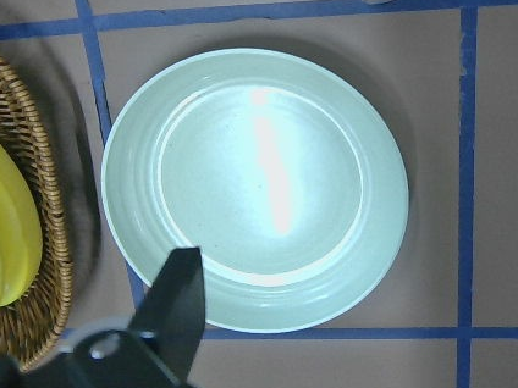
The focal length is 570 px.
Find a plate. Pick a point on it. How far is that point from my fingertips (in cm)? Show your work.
Where the fingertips would meet: at (373, 260), depth ≈ 15.9 cm
Plate: at (247, 156), depth ≈ 37.5 cm
Ahead = object depth - fingertip depth = 37.5 - 15.9 = 21.6 cm
Right of the fingertips ≈ -6.7 cm
Down from the fingertips ≈ -1.6 cm
Total distance = √(ahead² + right² + down²) = √(21.6² + (-6.7)² + (-1.6)²) = 22.7 cm
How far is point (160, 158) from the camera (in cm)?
37.7
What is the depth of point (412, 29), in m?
0.35
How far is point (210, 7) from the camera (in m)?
0.35
